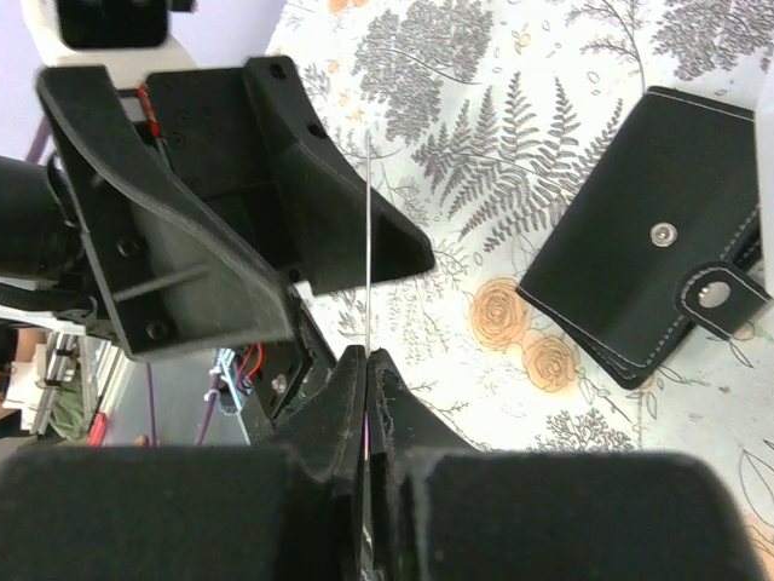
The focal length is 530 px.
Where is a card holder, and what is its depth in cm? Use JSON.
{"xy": [635, 275], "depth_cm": 21.0}
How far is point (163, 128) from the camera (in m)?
0.195
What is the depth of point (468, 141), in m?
0.320
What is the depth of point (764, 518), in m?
0.179
